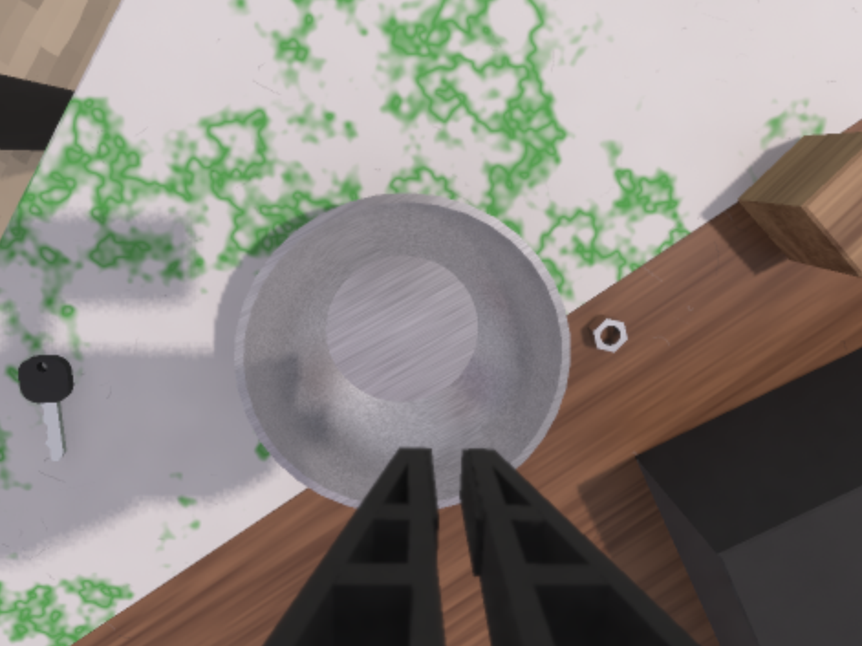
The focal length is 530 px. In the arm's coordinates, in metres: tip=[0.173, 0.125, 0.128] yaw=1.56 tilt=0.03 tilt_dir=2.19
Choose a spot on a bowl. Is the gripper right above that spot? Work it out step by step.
Bowl: at (399, 344)
Spot straight below the gripper: (413, 303)
Error right in the picture: about -0.005 m
Error up in the picture: about -0.017 m
Picture right, in the arm's axes = (cos(yaw), sin(yaw)) = (cos(1.56), sin(1.56)) = (0.011, 1.000)
Picture up, in the arm's axes = (-sin(yaw), cos(yaw)) = (-1.000, 0.011)
Move = error right * picture right + error up * picture up = -0.005 * (0.011, 1.000) + (-0.017) * (-1.000, 0.011) = (0.017, -0.005) m
New position = tip + move = (0.173, 0.125) + (0.017, -0.005) = (0.190, 0.120) m
Distance to move = sqrt(0.017^2 + (-0.005)^2) = 0.018 m
Lined up (within 0.02 m)? 0.018 < 0.02, so yes
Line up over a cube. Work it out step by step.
Cube: at (839, 202)
Spot straight below the gripper: (413, 303)
Error right in the picture: about 0.141 m
Error up in the picture: about 0.048 m
Picture right, in the arm's axes = (cos(yaw), sin(yaw)) = (cos(1.56), sin(1.56)) = (0.011, 1.000)
Picture up, in the arm's axes = (-sin(yaw), cos(yaw)) = (-1.000, 0.011)
Move = error right * picture right + error up * picture up = 0.141 * (0.011, 1.000) + 0.048 * (-1.000, 0.011) = (-0.046, 0.142) m
New position = tip + move = (0.173, 0.125) + (-0.046, 0.142) = (0.127, 0.267) m
Distance to move = sqrt((-0.046)^2 + 0.142^2) = 0.149 m
Lined up to begin with (within 0.02 m)? 0.149 >= 0.02, so no
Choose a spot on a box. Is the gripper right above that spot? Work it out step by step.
Box: at (855, 515)
Spot straight below the gripper: (413, 303)
Error right in the picture: about 0.144 m
Error up in the picture: about -0.052 m
Picture right, in the arm's axes = (cos(yaw), sin(yaw)) = (cos(1.56), sin(1.56)) = (0.011, 1.000)
Picture up, in the arm's axes = (-sin(yaw), cos(yaw)) = (-1.000, 0.011)
Move = error right * picture right + error up * picture up = 0.144 * (0.011, 1.000) + (-0.052) * (-1.000, 0.011) = (0.054, 0.143) m
New position = tip + move = (0.173, 0.125) + (0.054, 0.143) = (0.227, 0.268) m
Distance to move = sqrt(0.054^2 + 0.143^2) = 0.153 m
Lined up (within 0.02 m)? 0.153 >= 0.02, so no
